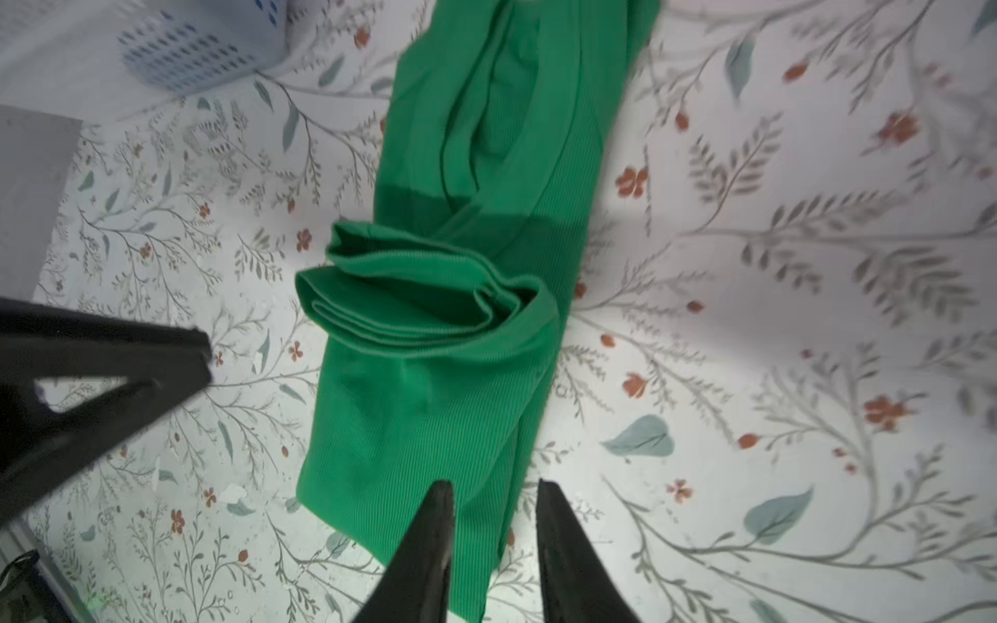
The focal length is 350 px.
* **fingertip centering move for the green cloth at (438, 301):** 29 mm to the left, 4 mm up
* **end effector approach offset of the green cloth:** 106 mm
